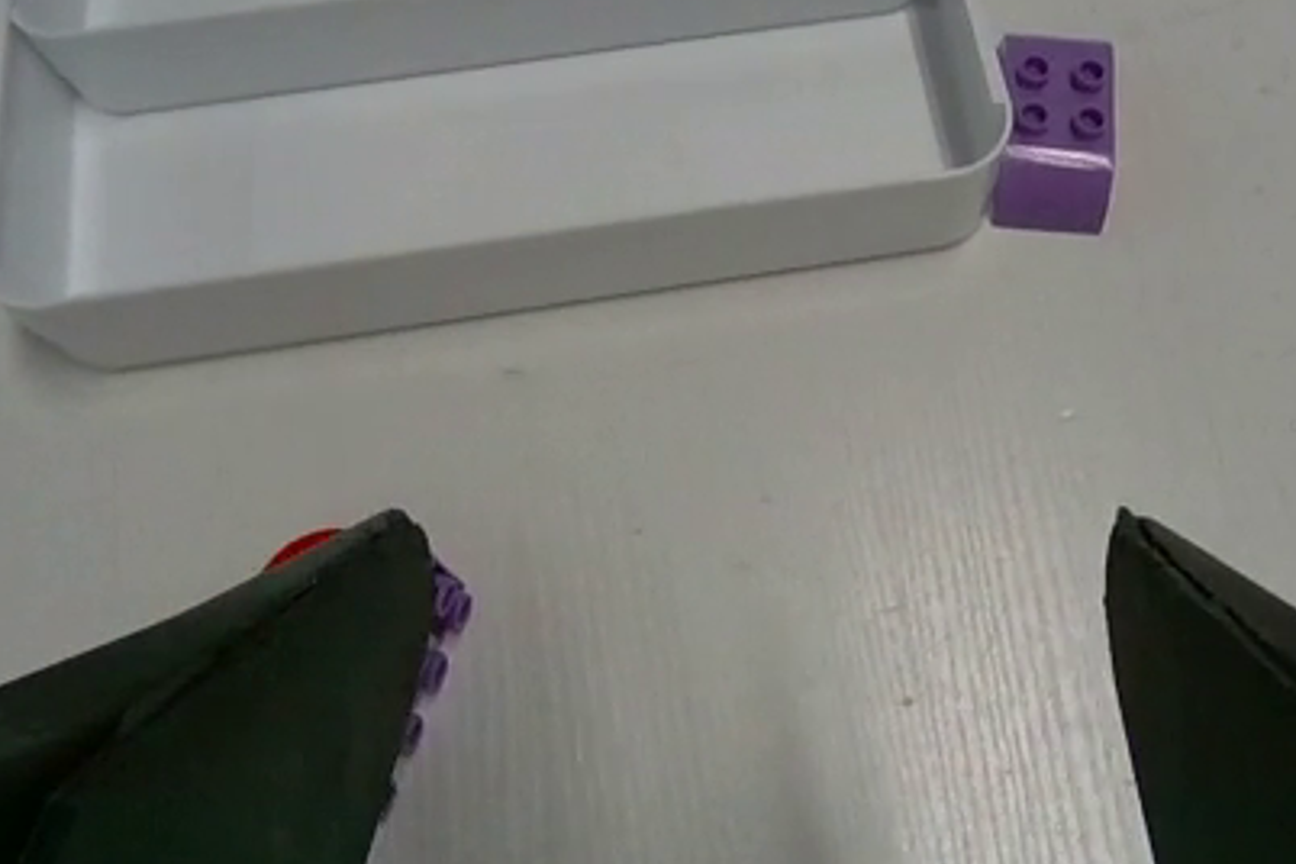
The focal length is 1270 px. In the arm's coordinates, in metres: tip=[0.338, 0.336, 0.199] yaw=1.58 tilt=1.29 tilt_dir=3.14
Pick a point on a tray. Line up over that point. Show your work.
Tray: at (501, 259)
Going straight down, the gripper lands at: (769, 756)
Error right in the picture ≈ -0.073 m
Error up in the picture ≈ 0.120 m
Picture right, in the arm's axes = (cos(yaw), sin(yaw)) = (cos(1.58), sin(1.58)) = (-0.009, 1.000)
Picture up, in the arm's axes = (-sin(yaw), cos(yaw)) = (-1.000, -0.009)
Move = error right * picture right + error up * picture up = -0.073 * (-0.009, 1.000) + 0.120 * (-1.000, -0.009) = (-0.119, -0.074) m
Target = tip + move = (0.338, 0.336) + (-0.119, -0.074) = (0.219, 0.262) m
Distance to move = sqrt((-0.119)^2 + (-0.074)^2) = 0.140 m
Lined up before the move (within 0.02 m)? 0.140 >= 0.02, so no
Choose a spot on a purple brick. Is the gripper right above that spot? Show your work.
Purple brick: at (1062, 133)
Going straight down, the gripper lands at: (769, 756)
Error right in the picture ≈ 0.079 m
Error up in the picture ≈ 0.167 m
Picture right, in the arm's axes = (cos(yaw), sin(yaw)) = (cos(1.58), sin(1.58)) = (-0.009, 1.000)
Picture up, in the arm's axes = (-sin(yaw), cos(yaw)) = (-1.000, -0.009)
Move = error right * picture right + error up * picture up = 0.079 * (-0.009, 1.000) + 0.167 * (-1.000, -0.009) = (-0.168, 0.077) m
Target = tip + move = (0.338, 0.336) + (-0.168, 0.077) = (0.170, 0.413) m
Distance to move = sqrt((-0.168)^2 + 0.077^2) = 0.185 m
Lined up (within 0.02 m)? 0.185 >= 0.02, so no
